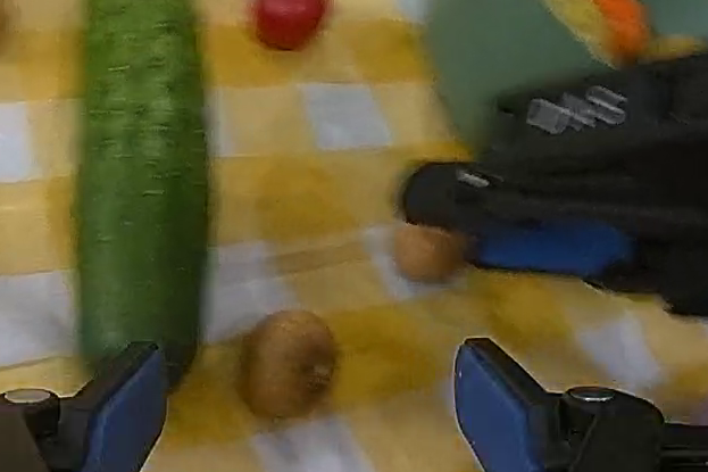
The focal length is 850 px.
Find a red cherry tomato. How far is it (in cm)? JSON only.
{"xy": [292, 0], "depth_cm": 28.1}
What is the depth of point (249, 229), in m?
0.241
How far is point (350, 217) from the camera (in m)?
0.259
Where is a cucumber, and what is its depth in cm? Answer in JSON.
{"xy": [140, 174], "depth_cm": 19.6}
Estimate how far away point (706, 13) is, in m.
0.364
